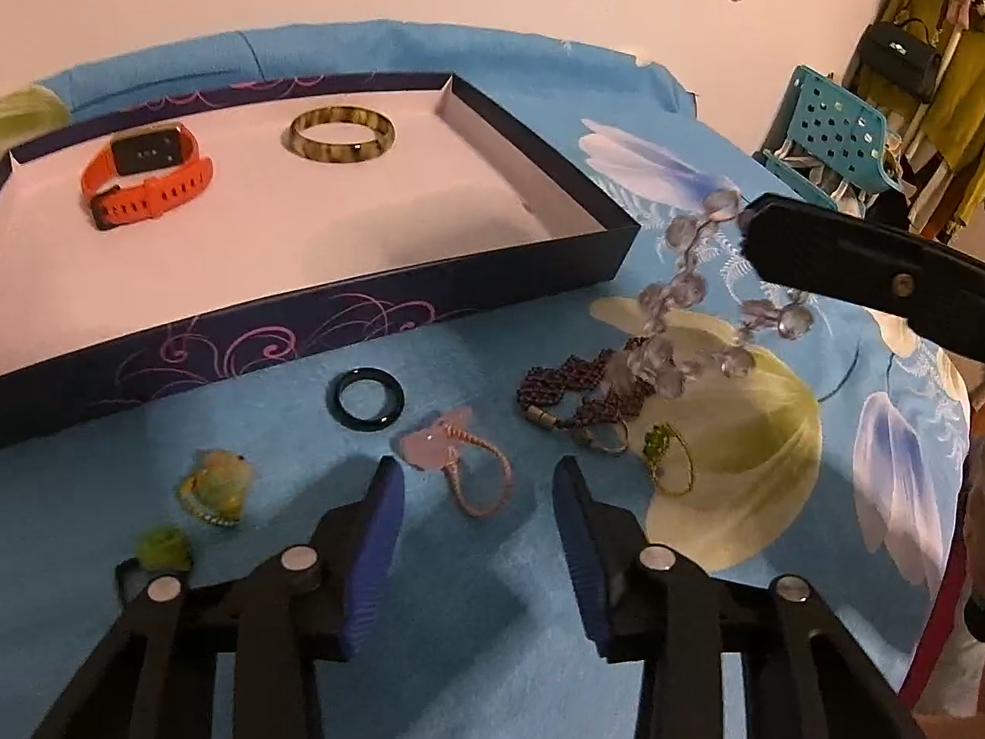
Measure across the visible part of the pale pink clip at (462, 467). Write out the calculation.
True size ≈ 3.2 cm
Endpoints: (430, 425), (495, 511)
Size in the image = √((495 - 430)² + (511 - 425)²) = 108 px
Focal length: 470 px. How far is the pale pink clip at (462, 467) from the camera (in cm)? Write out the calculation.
Depth = focal length · true size / size in the image = 470 · 3.2 / 108 = 13.9 cm
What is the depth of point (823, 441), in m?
0.175
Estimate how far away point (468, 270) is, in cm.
15.3
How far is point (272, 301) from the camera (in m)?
0.120
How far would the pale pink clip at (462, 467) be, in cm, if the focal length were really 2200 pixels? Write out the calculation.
Depth = focal length · true size / size in the image = 2200 · 3.2 / 108 = 65.2 cm
